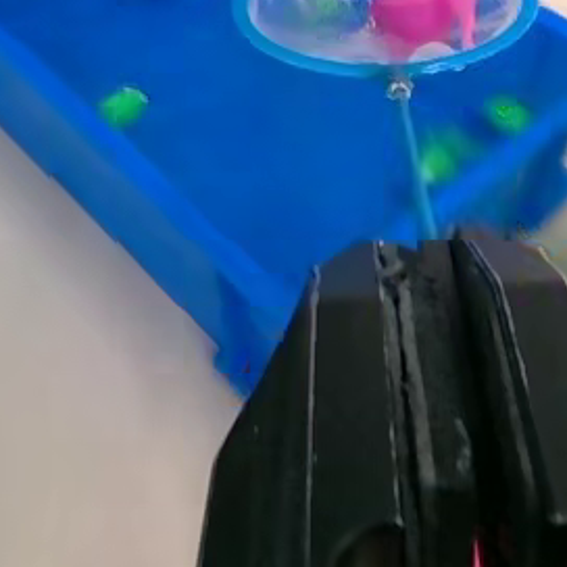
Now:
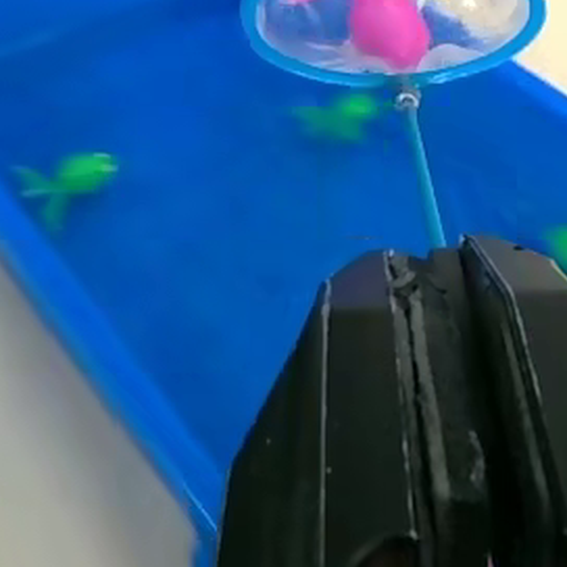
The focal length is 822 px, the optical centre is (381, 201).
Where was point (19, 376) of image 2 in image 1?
[55, 229]
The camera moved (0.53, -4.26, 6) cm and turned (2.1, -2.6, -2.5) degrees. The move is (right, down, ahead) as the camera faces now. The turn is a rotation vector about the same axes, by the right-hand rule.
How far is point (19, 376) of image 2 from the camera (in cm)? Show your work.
In image 1: (55, 229)
Lens distortion: small
With the camera's turn undone = (55, 229) rotated by (-2.1, 2.6, 2.5) degrees = (95, 245)
Disparity in y = 245 - 376 = -131 px
Pixels from centre = 245 - 201 = 44 px
Depth = (focal length * move down - pixels from centre * move ahead) / disparity = (822 * (-4.26) - 44 * 6) / (-131) = (-3501.72 - 264) / (-131) = -3765.72 / (-131) = 28.7 cm
